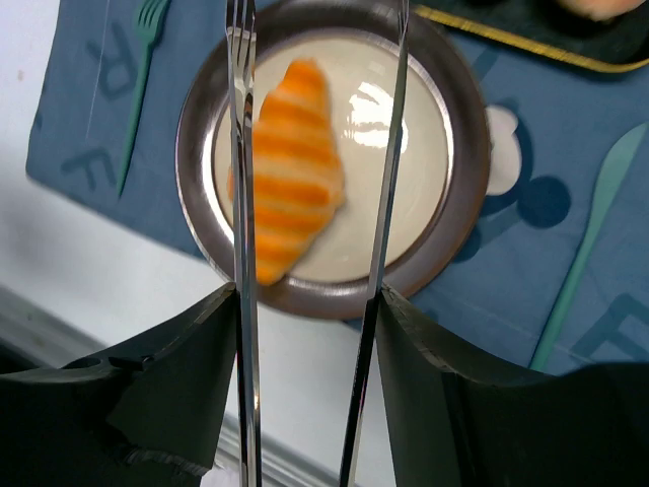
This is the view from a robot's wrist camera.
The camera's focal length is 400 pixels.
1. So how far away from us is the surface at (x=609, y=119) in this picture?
24.5 centimetres
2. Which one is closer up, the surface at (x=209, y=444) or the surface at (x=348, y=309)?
the surface at (x=209, y=444)
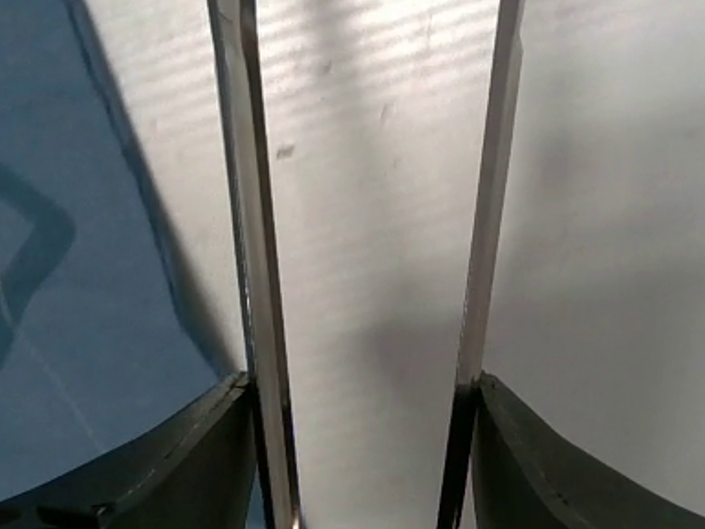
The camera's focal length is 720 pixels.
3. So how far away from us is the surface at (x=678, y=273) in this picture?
16.6 centimetres
